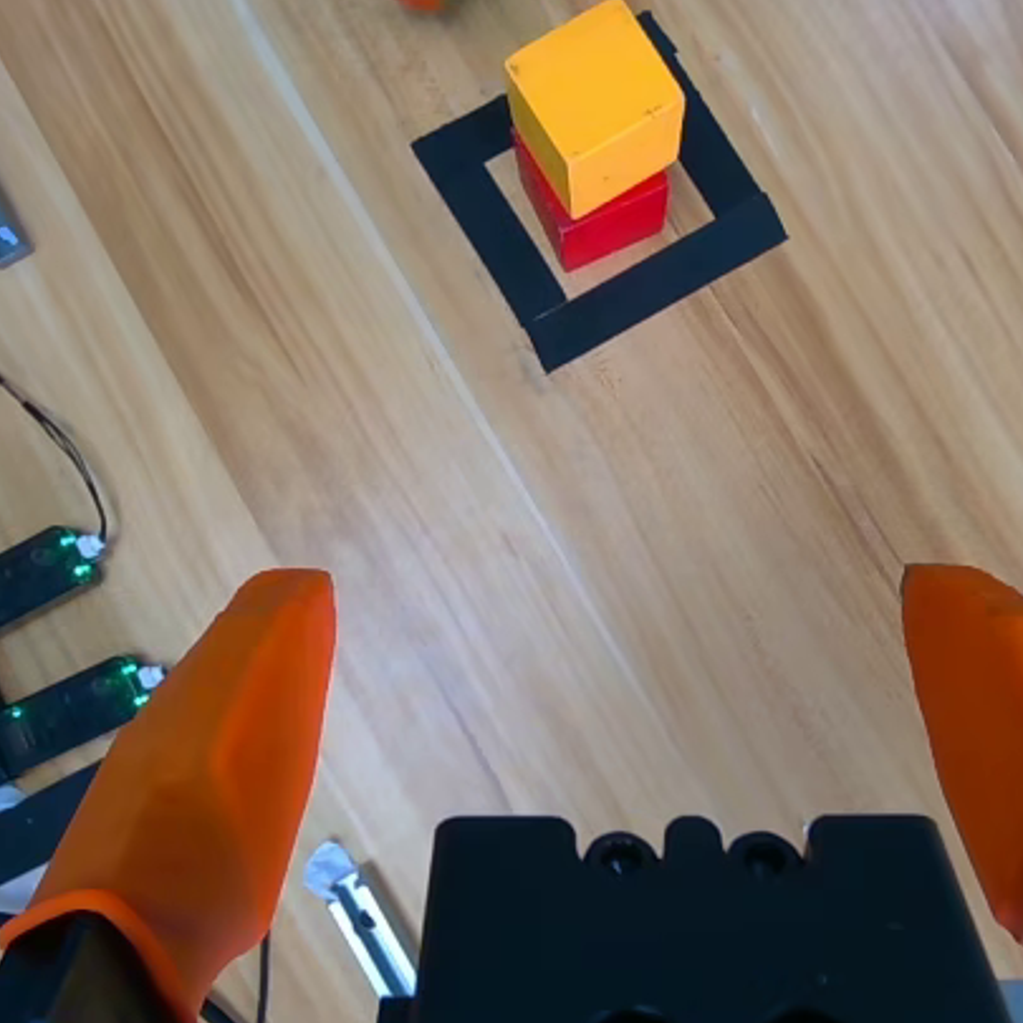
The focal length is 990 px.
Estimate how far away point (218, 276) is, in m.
0.37
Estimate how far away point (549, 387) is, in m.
0.36
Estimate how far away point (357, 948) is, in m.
0.34
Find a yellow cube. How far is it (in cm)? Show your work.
Pixel: (594, 97)
Edges: (552, 31), (641, 180)
Size in the image = sqrt((641 - 552)^2 + (180 - 31)^2) = 174 px
True size ≈ 5.1 cm
Distance from the camera = focal length * true size / size in the image = 990 * 5.1 / 174 = 29.0 cm
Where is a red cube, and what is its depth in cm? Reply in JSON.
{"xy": [627, 221], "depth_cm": 34.2}
